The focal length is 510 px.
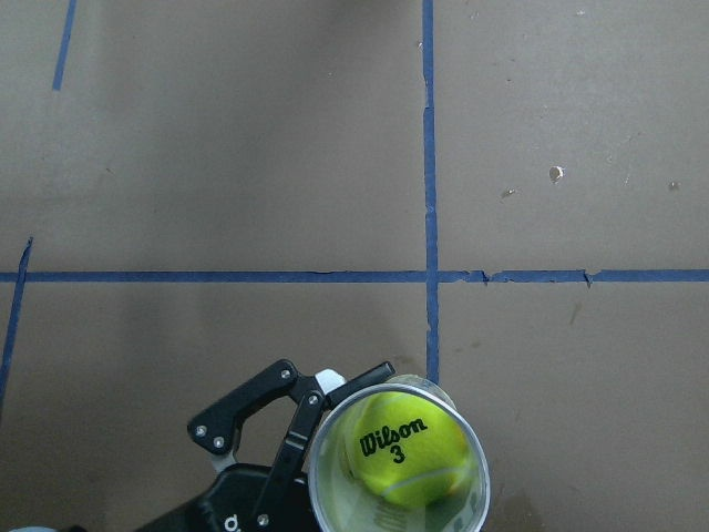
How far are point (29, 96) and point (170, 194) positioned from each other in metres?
0.212

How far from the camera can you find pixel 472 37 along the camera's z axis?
19.21 inches

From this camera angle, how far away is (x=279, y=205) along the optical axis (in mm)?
478

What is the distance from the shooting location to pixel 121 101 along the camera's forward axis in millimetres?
531

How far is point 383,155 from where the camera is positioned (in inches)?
18.66

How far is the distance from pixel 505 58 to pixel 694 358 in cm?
30.4

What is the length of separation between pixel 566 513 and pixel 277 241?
1.059ft

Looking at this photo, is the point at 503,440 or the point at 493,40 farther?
the point at 493,40

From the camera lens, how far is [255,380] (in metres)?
0.265

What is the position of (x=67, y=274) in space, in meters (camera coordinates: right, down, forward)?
(-0.279, 0.010, 0.494)

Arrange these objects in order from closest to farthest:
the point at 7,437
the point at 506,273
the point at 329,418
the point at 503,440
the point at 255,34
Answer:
the point at 329,418
the point at 503,440
the point at 506,273
the point at 7,437
the point at 255,34

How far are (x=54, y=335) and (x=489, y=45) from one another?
0.492 meters

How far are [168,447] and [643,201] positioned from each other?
45.4 cm

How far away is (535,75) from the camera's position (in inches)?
18.48

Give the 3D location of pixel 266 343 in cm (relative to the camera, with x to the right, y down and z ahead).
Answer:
(-7.9, 6.9, 44.9)

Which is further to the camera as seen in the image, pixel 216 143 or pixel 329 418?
pixel 216 143

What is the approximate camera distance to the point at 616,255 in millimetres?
422

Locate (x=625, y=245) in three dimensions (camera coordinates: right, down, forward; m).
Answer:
(0.223, -0.016, 0.423)

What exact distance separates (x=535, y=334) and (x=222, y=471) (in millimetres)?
274

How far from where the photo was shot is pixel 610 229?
16.84 inches

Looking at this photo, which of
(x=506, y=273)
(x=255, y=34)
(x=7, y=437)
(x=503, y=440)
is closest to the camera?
(x=503, y=440)

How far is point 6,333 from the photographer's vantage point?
48.9 centimetres

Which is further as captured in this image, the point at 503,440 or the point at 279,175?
the point at 279,175
